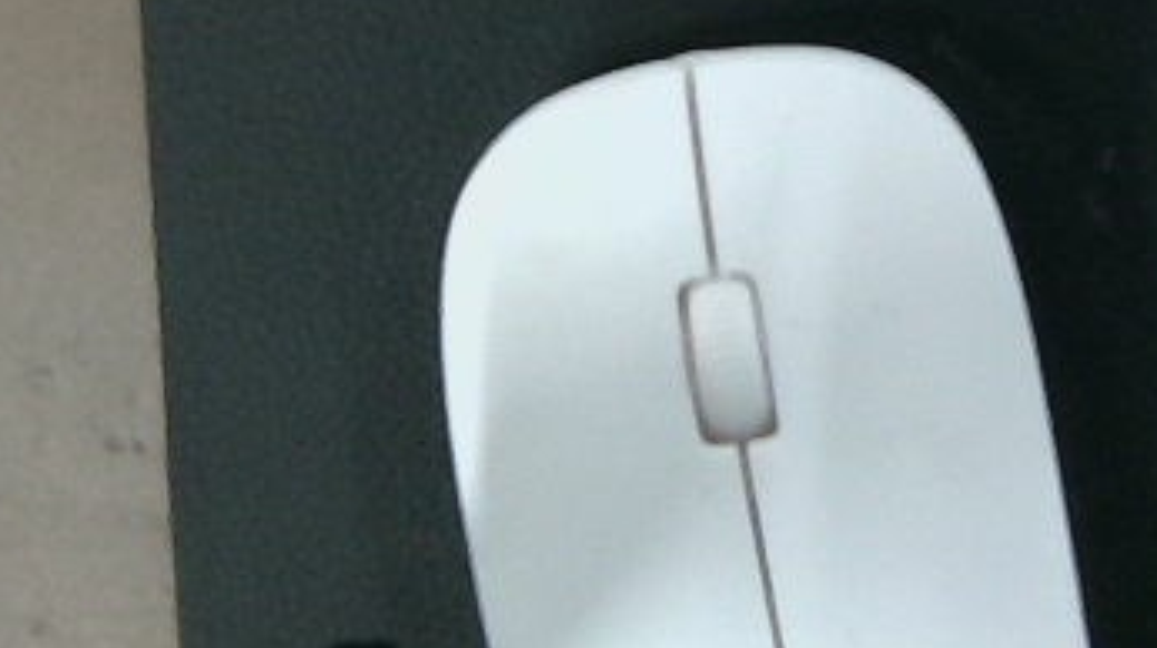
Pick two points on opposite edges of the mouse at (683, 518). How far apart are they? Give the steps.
Physical size ≈ 5.7 cm
Edge pixels: (468, 552), (1053, 462)
Size in the image = sqrt((1053 - 468)^2 + (552 - 462)^2) = 592 px
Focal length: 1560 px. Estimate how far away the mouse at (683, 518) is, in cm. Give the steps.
Depth = focal length * physical size / size in the image = 1560 * 5.7 / 592 = 15.0 cm
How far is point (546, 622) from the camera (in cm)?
15.0
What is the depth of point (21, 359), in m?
0.17
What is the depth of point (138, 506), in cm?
17.4
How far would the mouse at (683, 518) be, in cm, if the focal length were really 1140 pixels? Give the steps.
Depth = focal length * physical size / size in the image = 1140 * 5.7 / 592 = 11.0 cm
